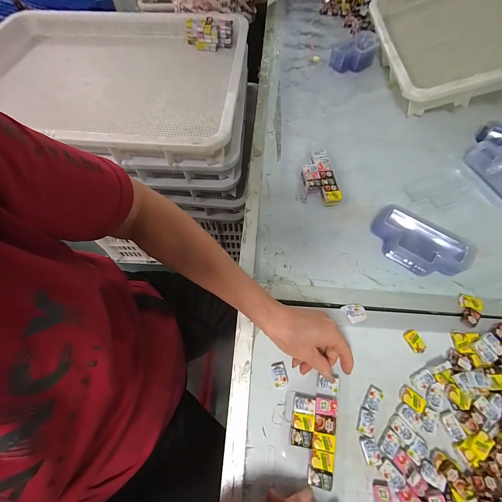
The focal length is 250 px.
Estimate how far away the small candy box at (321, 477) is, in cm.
28.1
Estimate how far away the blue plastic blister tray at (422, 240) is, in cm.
39.6
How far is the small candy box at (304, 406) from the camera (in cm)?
31.1
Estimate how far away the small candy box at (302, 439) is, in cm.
29.4
